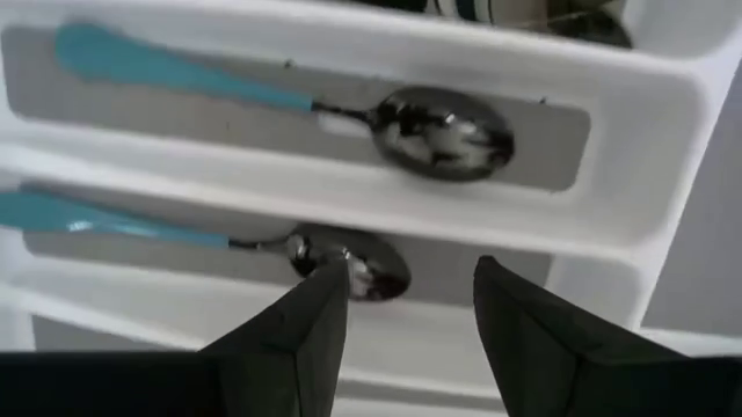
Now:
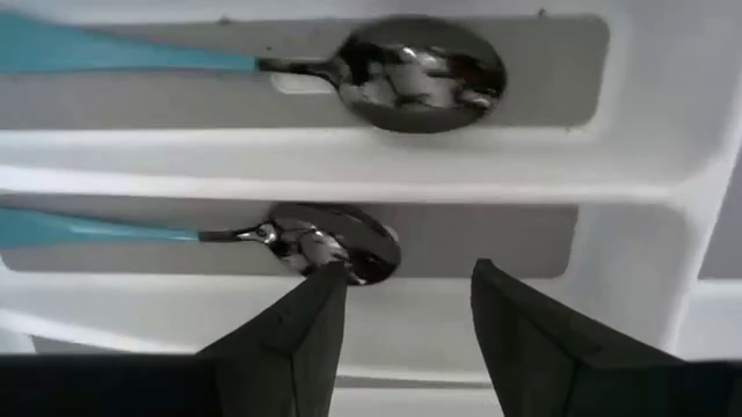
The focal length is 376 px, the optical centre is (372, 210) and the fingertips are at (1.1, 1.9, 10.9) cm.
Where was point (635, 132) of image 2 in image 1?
[604, 203]
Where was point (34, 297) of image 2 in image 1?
[46, 280]
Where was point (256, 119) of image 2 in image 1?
[299, 150]
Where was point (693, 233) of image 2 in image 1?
[639, 289]
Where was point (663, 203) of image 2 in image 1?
[619, 261]
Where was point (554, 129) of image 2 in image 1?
[542, 191]
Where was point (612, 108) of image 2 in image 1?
[588, 182]
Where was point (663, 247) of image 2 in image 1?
[617, 296]
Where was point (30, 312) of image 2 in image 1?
[40, 292]
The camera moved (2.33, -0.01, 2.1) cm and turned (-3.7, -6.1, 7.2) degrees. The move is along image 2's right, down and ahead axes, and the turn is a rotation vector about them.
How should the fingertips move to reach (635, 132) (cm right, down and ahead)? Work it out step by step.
Same point in image 1: (604, 203)
Lens distortion: small
Without the rotation = (604, 203) rotated by (3.7, 6.1, -7.2) degrees = (660, 143)
Parallax in x = 660 − 635 = 25 px
Pixels from centre = 660 − 372 = 288 px
Depth = (focal length × move right − pixels from centre × move ahead) / parallax = (376 × 2.33 − 288 × 2.1) / 25 = (876.08 − 604.8) / 25 = 271.28 / 25 = 10.9 cm
Right of the camera ≈ 7.8 cm
Down from the camera ≈ -2.3 cm
From the fingertips = (right, down, depth) − fingertips = (7.8, -2.3, 10.9) − (1.1, 1.9, 10.9) = (6.7, -4.2, 0.0) cm
Would the fingertips close on that exact spot? no
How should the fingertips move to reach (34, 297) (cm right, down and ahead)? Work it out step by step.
Same point in image 1: (46, 280)
Lens distortion: small
Without the rotation = (46, 280) rotated by (3.7, 6.1, -7.2) degrees = (122, 285)
Parallax in x = 122 − 34 = 88 px
Pixels from centre = 122 − 372 = -250 px
Depth = (focal length × move right − pixels from centre × move ahead) / parallax = (376 × 2.33 − (-250) × 2.1) / 88 = (876.08 − (-525)) / 88 = 1401.08 / 88 = 15.9 cm
Right of the camera ≈ -14.5 cm
Down from the camera ≈ 3.7 cm
From the fingertips = (right, down, depth) − fingertips = (-14.5, 3.7, 15.9) − (1.1, 1.9, 10.9) = (-15.6, 1.8, 5.0) cm
Would the fingertips close on that exact spot? no
